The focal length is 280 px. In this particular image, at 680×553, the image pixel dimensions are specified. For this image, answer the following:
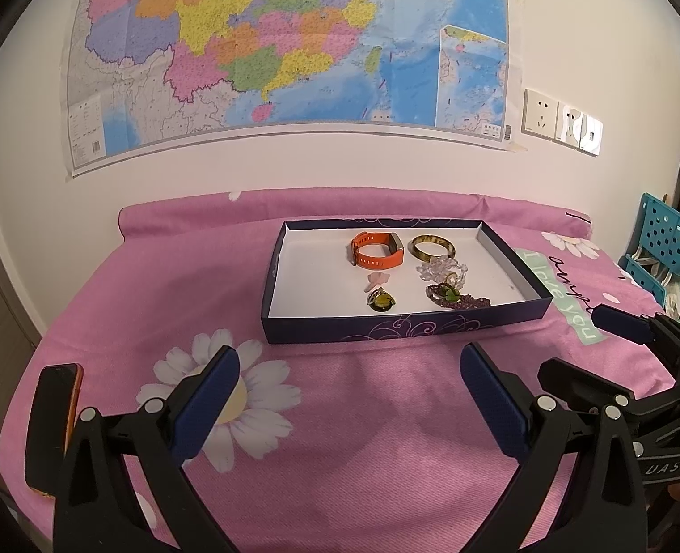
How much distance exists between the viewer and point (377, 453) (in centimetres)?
15.5

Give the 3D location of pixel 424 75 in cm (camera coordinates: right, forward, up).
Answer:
(13.1, 33.3, 31.6)

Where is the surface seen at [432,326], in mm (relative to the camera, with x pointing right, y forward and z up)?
(82, 233, -45)

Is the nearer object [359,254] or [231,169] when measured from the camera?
[359,254]

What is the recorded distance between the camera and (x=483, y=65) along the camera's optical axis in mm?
311

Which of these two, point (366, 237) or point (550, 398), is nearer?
point (550, 398)

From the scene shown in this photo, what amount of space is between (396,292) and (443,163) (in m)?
0.273

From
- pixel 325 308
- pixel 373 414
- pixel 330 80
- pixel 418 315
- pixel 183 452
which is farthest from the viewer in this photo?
pixel 330 80

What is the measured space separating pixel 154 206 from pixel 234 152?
0.635ft

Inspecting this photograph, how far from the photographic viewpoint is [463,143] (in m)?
0.398

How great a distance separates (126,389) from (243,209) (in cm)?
33.4

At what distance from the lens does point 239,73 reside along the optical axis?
0.322 m

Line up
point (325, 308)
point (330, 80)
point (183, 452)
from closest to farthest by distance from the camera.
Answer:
point (183, 452)
point (325, 308)
point (330, 80)

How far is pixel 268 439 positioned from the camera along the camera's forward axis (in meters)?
0.162

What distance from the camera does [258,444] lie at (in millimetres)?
158

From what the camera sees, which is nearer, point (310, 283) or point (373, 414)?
point (373, 414)

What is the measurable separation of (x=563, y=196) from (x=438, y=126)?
34.7 centimetres

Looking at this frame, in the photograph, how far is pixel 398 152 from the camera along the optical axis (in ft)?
1.350

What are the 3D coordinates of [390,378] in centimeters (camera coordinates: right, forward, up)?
(4.0, 20.6, -8.1)

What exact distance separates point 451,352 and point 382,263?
13.3 centimetres

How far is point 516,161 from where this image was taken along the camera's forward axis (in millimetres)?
409

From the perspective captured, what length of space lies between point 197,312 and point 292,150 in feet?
0.950

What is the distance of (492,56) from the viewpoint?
29.7 centimetres
